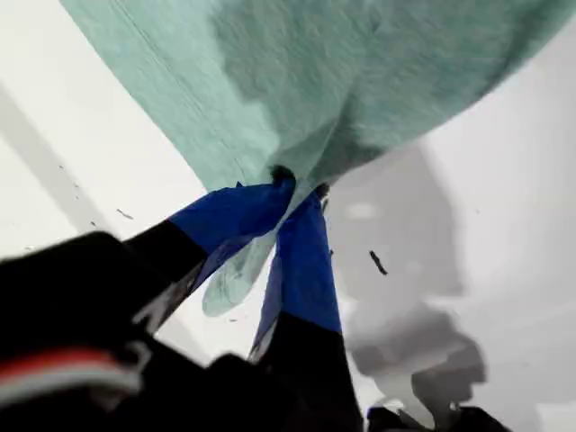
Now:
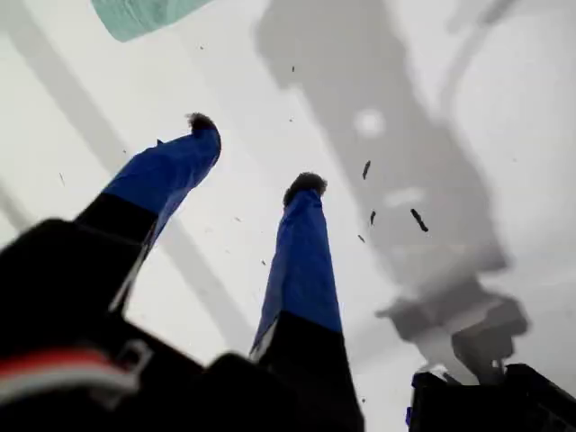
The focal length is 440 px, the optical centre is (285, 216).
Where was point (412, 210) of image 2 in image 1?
[371, 252]
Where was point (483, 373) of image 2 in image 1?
[440, 413]
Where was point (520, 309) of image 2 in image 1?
[481, 354]
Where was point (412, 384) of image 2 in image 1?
[367, 417]
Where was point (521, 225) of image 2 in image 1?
[485, 278]
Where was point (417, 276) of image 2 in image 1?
[376, 317]
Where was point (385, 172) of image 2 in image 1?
[344, 214]
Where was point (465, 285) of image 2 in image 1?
[425, 330]
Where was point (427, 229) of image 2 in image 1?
[386, 273]
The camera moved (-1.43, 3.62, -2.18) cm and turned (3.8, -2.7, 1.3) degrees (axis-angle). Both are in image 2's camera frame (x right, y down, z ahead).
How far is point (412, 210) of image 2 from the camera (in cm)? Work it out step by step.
In image 1: (371, 252)
Lens distortion: small
Corrected for the turn = (371, 252) rotated by (-3.8, 2.7, -1.3) degrees = (395, 280)
Shift in y = 280 - 210 = 70 px
Pixels from centre = 280 - 216 = 64 px
Depth = (focal length * move down - pixels from centre * move ahead) / shift = (440 * 3.62 - 64 * (-2.18)) / 70 = (1592.8 - (-139.52)) / 70 = 1732.32 / 70 = 24.7 cm
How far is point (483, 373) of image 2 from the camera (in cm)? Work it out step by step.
In image 1: (440, 413)
Lens distortion: small
Corrected for the turn = (440, 413) rotated by (-3.8, 2.7, -1.3) degrees = (474, 449)
Shift in y = 449 - 373 = 76 px
Pixels from centre = 449 - 216 = 233 px
Depth = (focal length * move down - pixels from centre * move ahead) / shift = (440 * 3.62 - 233 * (-2.18)) / 76 = (1592.8 - (-507.94)) / 76 = 2100.74 / 76 = 27.6 cm
